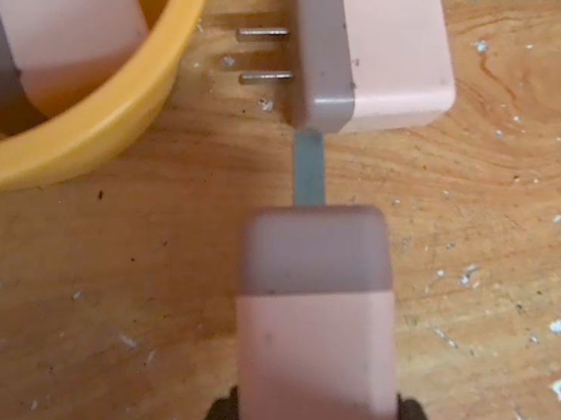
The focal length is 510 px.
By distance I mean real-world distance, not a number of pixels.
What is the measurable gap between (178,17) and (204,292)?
0.081 meters

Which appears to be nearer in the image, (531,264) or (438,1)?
(438,1)

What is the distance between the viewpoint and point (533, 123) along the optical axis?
0.561 feet

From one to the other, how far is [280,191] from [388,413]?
8.3cm

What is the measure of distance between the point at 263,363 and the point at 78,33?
0.290 ft

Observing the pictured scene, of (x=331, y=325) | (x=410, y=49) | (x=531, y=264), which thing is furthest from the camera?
(x=531, y=264)

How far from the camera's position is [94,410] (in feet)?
0.478

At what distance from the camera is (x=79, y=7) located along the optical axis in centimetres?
12.6

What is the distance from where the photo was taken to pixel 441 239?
0.532ft

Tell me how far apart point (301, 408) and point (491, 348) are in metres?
0.098

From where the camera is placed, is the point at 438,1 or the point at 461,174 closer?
the point at 438,1

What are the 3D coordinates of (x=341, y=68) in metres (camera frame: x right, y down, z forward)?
(0.017, -0.037, 0.137)

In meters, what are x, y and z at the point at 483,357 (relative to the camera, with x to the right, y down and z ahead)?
(0.062, 0.041, 0.160)

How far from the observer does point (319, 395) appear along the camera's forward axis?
8.4 cm

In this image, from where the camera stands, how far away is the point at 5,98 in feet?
0.404

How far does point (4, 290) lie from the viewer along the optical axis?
146 mm

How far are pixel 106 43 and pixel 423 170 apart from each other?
0.332 feet

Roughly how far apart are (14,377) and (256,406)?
0.290 ft

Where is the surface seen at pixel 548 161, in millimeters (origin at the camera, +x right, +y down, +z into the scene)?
(92, -16, 170)

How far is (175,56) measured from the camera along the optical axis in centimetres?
9.1

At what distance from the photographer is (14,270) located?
0.147 metres

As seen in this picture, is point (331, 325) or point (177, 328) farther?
point (177, 328)

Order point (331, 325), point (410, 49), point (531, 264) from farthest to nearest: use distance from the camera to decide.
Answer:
point (531, 264) → point (410, 49) → point (331, 325)
